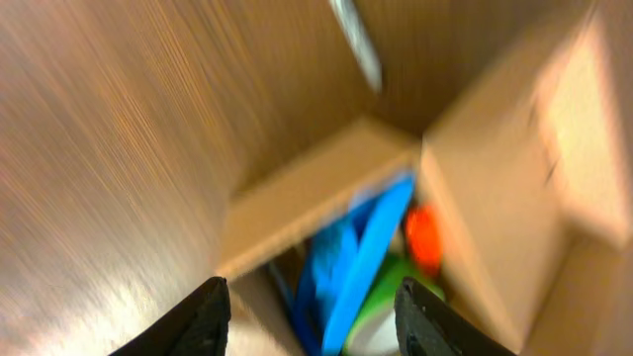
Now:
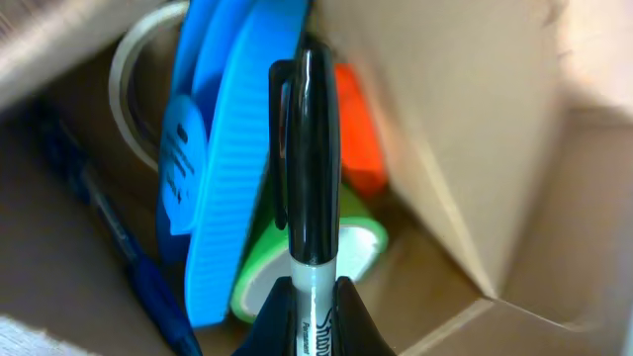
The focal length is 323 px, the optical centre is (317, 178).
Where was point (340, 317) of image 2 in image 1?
on the gripper
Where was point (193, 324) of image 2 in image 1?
[323, 350]
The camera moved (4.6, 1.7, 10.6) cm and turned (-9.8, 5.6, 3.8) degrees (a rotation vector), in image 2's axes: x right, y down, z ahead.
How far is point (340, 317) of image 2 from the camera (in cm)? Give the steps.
Match in image 1: it moves with the camera, so can't triangulate
Depth: about 6.9 cm
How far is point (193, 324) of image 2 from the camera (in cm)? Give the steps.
Match in image 1: (323, 350)
Lens distortion: small
Without the rotation = (323, 350) rotated by (9.8, -5.6, -3.8) degrees = (301, 285)
Shift in x = 301 - 193 = 108 px
Pixels from centre = 301 - 317 = -16 px
Depth = (focal length * move right - pixels from centre * move ahead) / shift = (323 * 4.6 - (-16) * 10.6) / 108 = (1485.8 - (-169.6)) / 108 = 1655.4 / 108 = 15.3 cm
